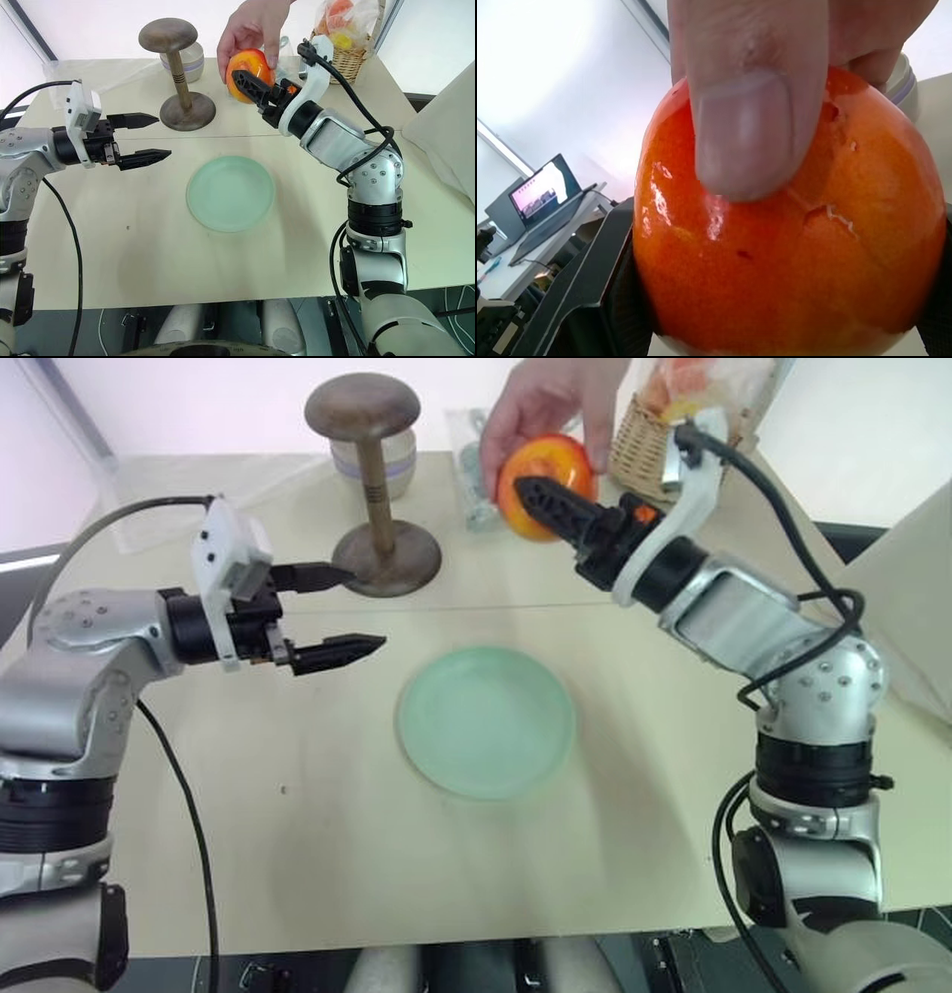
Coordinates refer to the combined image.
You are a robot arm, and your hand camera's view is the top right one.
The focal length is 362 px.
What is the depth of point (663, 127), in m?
0.07
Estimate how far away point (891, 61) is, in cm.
11.8
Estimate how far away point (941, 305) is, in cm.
7.0
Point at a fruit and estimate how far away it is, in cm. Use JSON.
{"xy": [788, 236], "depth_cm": 5.7}
